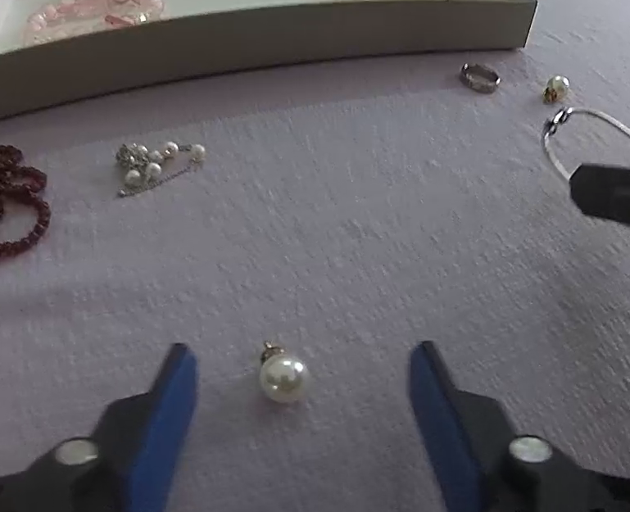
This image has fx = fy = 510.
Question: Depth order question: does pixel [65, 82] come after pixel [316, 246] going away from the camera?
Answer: Yes.

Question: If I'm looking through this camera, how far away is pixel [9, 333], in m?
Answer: Depth: 0.134 m.

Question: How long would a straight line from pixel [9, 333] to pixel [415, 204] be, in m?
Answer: Roughly 0.148 m.

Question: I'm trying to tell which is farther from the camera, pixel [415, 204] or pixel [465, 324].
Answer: Pixel [415, 204], by depth.

